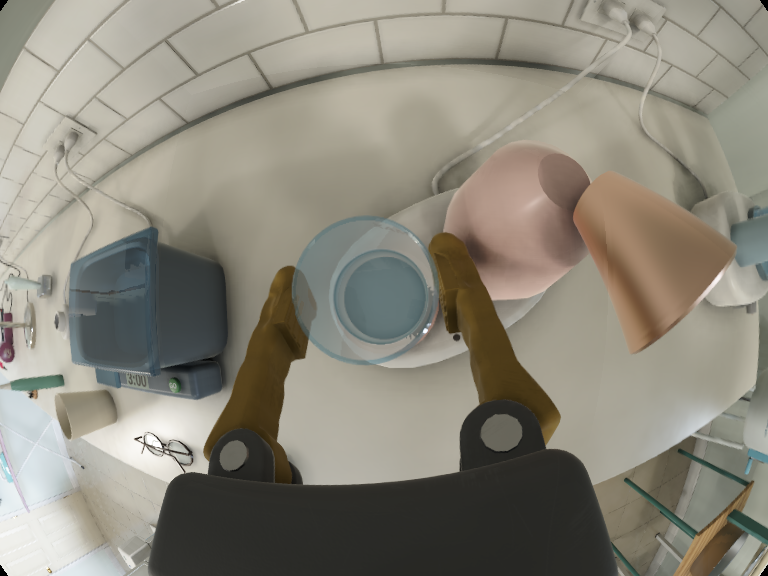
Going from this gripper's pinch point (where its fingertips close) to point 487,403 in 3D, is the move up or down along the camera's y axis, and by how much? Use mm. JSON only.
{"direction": "down", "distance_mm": 31}

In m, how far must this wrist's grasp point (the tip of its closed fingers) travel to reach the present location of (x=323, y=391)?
0.167

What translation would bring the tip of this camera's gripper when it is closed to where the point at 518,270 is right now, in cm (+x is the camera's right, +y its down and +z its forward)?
(6.5, -0.2, -2.3)

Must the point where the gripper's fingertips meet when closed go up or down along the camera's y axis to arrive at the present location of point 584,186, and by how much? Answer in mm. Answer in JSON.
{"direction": "up", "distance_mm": 33}

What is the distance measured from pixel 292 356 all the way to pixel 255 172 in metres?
0.263

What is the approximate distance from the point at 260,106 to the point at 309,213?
0.614 feet

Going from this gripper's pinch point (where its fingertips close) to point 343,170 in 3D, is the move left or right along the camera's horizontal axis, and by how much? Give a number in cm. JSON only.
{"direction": "left", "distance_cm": 3.4}

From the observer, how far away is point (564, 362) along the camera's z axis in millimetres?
233

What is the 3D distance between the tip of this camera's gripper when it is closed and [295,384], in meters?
0.178

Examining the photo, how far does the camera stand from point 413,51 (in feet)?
0.861

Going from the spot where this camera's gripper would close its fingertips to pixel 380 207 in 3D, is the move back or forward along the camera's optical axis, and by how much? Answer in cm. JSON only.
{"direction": "forward", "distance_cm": 13.1}

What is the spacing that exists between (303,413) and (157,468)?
30.0 cm

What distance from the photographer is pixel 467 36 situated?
23.4 centimetres

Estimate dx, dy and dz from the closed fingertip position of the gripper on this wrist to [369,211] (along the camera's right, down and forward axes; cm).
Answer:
(-0.7, -6.8, 13.1)

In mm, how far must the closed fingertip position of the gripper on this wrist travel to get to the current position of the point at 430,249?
33

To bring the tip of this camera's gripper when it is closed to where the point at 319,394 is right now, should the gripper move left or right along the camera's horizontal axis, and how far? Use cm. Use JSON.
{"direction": "left", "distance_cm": 5.5}

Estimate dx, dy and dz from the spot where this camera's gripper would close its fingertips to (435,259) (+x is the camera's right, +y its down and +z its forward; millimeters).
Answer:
(28, -6, -20)

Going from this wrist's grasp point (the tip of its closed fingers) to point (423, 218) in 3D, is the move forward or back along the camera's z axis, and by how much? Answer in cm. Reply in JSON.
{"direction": "forward", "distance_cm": 7.4}

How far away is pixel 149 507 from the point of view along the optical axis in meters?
1.125

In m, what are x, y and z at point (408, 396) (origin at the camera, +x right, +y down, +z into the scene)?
(0.022, 0.099, 0.247)
